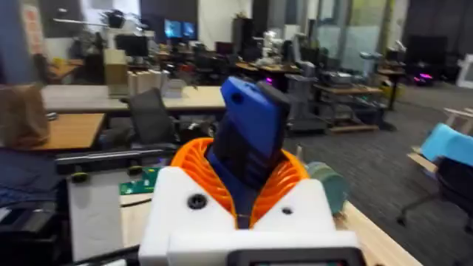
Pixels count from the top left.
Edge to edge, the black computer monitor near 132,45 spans 37.9cm.
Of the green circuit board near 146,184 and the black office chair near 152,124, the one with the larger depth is the black office chair.
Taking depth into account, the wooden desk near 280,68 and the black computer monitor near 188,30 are 283.2cm apart.
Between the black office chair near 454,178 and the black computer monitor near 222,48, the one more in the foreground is the black office chair.
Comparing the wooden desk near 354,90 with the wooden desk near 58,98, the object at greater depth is the wooden desk near 354,90.
